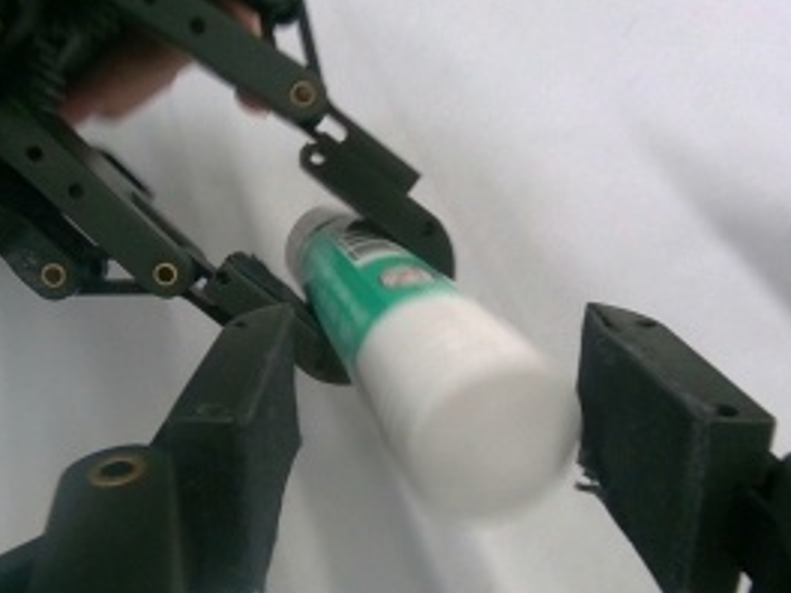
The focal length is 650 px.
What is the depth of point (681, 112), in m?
0.249
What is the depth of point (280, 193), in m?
0.256
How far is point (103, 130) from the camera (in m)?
0.291
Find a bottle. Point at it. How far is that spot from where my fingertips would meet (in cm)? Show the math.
Where the fingertips would meet: at (430, 357), depth ~ 11.2 cm
Bottle: at (471, 399), depth ~ 9.4 cm
Forward = object depth - fingertip depth = 9.4 - 11.2 = -1.8 cm
Right of the fingertips ~ 0.4 cm
Down from the fingertips ~ 0.5 cm
Straight-line distance = sqrt(forward**2 + right**2 + down**2) = sqrt((-1.8)**2 + 0.4**2 + 0.5**2) = 1.9 cm
